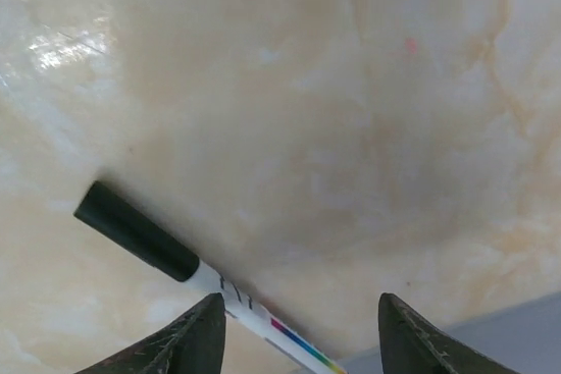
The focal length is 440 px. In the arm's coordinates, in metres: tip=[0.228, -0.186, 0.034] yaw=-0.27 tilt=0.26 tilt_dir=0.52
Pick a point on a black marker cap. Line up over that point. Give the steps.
Black marker cap: pixel (107, 213)
Spot straight below the gripper: (291, 261)
Error right in the image: about -0.057 m
Error up in the image: about 0.032 m
Image right, in the arm's axes = (cos(yaw), sin(yaw)) = (cos(-0.27), sin(-0.27)) = (0.964, -0.267)
Image up, in the arm's axes = (-sin(yaw), cos(yaw)) = (0.267, 0.964)
Move = error right * image right + error up * image up = -0.057 * (0.964, -0.267) + 0.032 * (0.267, 0.964) = (-0.046, 0.046) m
Goal = tip + move = (0.228, -0.186) + (-0.046, 0.046) = (0.182, -0.140) m
Length of the move = sqrt((-0.046)^2 + 0.046^2) = 0.065 m
Already lined up (within 0.02 m)? 0.065 >= 0.02, so no
